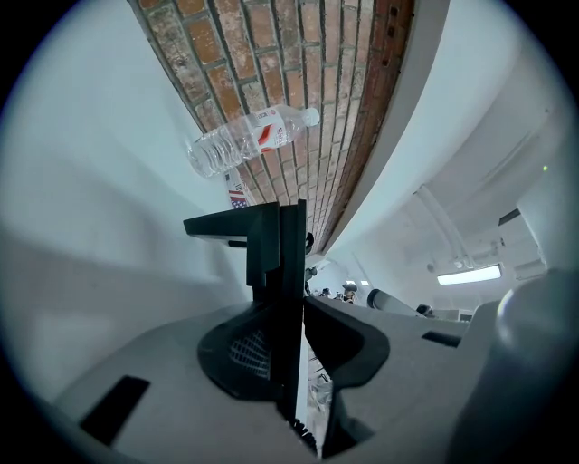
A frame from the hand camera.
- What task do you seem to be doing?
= Picking up a plastic bottle
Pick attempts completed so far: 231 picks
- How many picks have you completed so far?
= I have completed 231 picks so far.
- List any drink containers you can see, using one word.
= Bottle
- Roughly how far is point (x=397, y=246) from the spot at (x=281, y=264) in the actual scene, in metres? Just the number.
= 3.272
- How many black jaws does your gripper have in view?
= Your gripper has two black jaws in view.
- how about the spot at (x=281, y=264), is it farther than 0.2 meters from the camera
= no
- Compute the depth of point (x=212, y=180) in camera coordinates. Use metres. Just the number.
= 0.246
